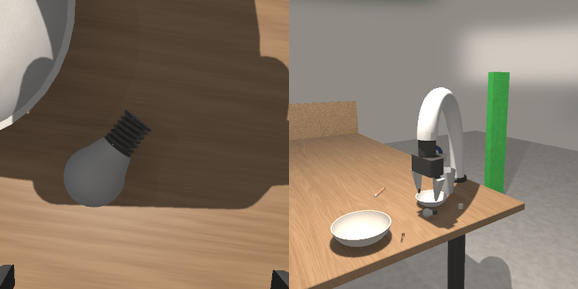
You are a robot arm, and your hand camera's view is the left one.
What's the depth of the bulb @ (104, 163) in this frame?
17.4 centimetres
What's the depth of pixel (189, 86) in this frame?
19.8 centimetres
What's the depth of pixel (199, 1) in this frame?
19.1 centimetres
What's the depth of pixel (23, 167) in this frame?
20.0 centimetres
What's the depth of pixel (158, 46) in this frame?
19.3 centimetres
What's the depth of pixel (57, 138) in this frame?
19.8 centimetres
